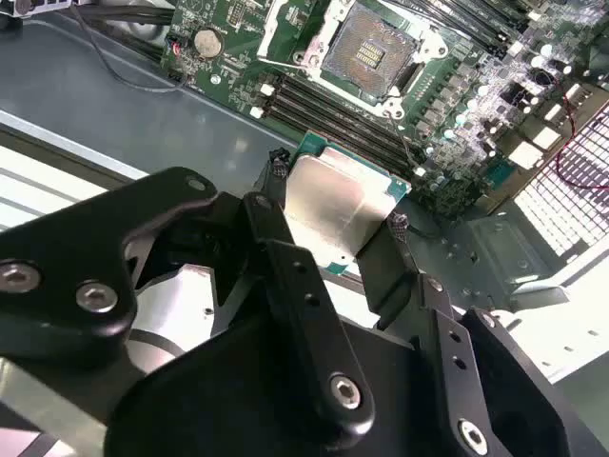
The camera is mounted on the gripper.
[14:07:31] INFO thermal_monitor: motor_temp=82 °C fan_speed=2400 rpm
Operator: Which is closer to where the photo was taken from, the spot at (506, 48) or the cpu @ (328, 205)?
Robot: cpu @ (328, 205)
Operator: dist the spot at (190, 176) to the cpu @ (328, 205)? (in mm) Leave out the unit.
Robot: 59
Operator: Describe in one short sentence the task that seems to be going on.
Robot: A gripper seems to be installing a processor on a computer motherboard or removing one from it.
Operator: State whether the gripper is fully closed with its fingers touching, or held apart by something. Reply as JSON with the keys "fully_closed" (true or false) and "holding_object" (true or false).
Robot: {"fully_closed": false, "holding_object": true}
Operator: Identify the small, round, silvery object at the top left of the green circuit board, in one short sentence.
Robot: It is a coin cell battery.
Operator: Based on this photo, what's the distance between the spot at (486, 157) and the spot at (305, 195)? (in mm) Leave out the unit.
Robot: 255
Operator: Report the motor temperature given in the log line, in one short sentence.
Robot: The motor temperature is 82 °C.
Operator: Next: the spot at (188, 334) or the spot at (218, 151), which is closer to the camera?
Robot: spot at (218, 151)
